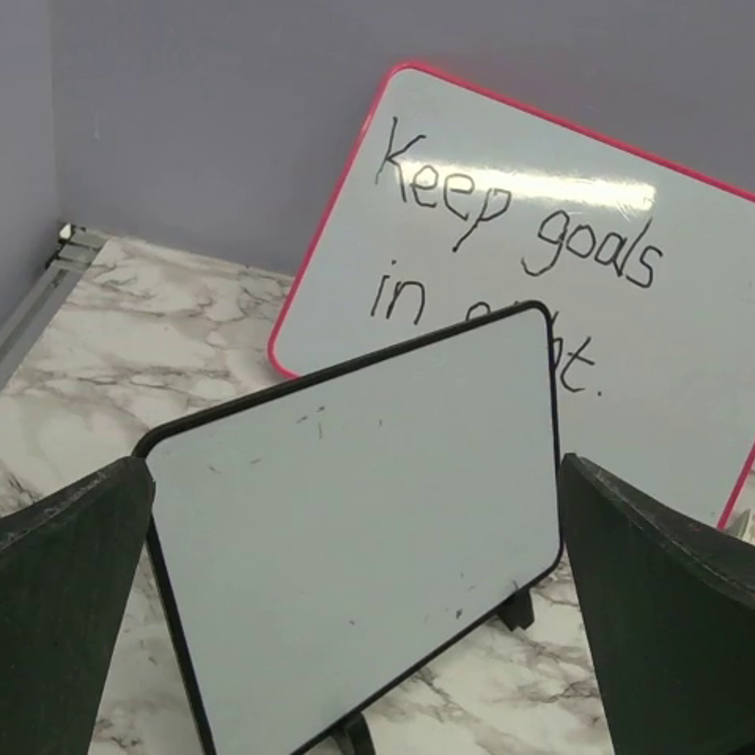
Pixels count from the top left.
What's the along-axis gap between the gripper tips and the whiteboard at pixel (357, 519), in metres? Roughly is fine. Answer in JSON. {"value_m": 0.11}
